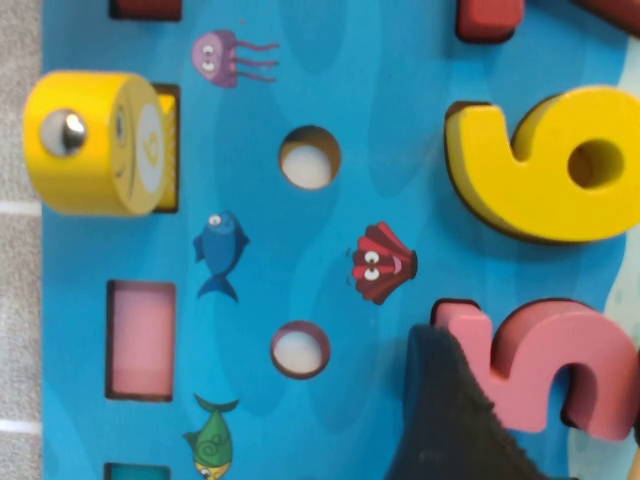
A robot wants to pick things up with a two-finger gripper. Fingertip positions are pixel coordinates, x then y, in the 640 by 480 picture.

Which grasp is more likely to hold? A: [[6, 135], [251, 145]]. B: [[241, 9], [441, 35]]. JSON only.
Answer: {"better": "A", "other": "misses"}

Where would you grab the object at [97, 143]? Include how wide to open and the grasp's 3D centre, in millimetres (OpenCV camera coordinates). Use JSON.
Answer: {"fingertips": [[124, 258], [140, 32]], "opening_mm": 40, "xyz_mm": [-34, -18, 110]}

